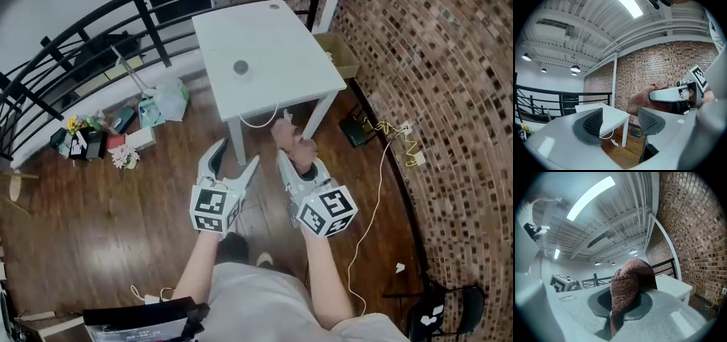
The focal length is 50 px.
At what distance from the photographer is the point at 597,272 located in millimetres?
5059

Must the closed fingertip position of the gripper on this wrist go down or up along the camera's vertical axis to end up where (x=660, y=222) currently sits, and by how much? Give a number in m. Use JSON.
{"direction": "up", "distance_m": 1.177}

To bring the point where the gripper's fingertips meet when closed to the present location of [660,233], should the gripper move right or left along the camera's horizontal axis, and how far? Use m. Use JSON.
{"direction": "right", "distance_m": 1.417}

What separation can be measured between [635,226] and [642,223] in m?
0.404

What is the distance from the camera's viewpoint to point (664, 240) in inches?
54.32

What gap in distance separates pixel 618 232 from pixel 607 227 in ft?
2.501

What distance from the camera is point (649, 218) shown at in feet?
4.644

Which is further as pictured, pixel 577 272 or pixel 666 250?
pixel 577 272

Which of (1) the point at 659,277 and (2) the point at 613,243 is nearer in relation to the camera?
(1) the point at 659,277

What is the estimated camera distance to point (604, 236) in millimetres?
2164

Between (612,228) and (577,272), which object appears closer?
(612,228)

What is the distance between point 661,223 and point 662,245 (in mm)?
888

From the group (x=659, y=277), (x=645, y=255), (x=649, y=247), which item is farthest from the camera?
(x=645, y=255)

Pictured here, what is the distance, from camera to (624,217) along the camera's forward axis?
4.669ft

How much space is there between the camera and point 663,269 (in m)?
2.080

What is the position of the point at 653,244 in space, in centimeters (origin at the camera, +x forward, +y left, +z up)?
(256.4, -184.4, 78.1)

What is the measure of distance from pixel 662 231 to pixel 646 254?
15.218 ft

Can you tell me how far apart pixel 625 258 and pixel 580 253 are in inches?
163.97

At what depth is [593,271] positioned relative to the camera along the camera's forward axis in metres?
4.698

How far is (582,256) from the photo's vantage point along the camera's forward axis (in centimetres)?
381.8

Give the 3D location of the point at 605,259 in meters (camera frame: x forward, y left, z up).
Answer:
(5.477, 1.751, -0.154)

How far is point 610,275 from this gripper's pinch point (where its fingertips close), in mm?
6581

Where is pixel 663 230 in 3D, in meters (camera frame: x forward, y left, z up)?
(1.038, -1.150, 0.763)

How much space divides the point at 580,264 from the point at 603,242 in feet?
10.798

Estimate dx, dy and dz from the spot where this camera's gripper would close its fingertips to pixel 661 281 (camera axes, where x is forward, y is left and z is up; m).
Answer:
(0.535, -0.642, -0.320)

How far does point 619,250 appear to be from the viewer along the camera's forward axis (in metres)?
4.931

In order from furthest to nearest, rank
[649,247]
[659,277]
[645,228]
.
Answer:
[649,247] > [645,228] > [659,277]
